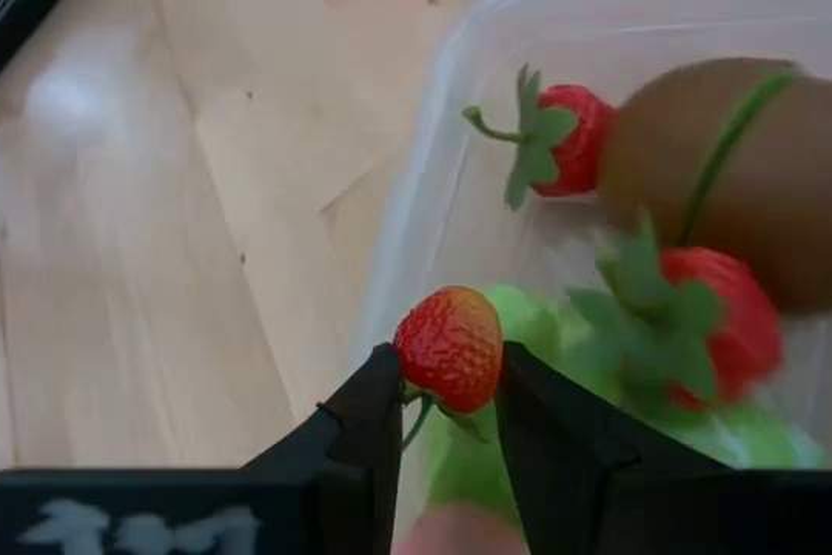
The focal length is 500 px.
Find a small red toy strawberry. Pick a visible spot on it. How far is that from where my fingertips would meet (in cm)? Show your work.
Where the fingertips would meet: at (447, 365), depth: about 10.9 cm
Small red toy strawberry: at (567, 116), depth: about 13.1 cm
Forward = object depth - fingertip depth = 13.1 - 10.9 = 2.2 cm
Right of the fingertips: about 3.4 cm
Down from the fingertips: about -6.2 cm
Total distance = sqrt(forward^2 + right^2 + down^2) = sqrt(2.2^2 + 3.4^2 + (-6.2)^2) = 7.4 cm
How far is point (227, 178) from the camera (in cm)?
24.7
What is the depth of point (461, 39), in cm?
19.8
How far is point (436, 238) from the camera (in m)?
0.184
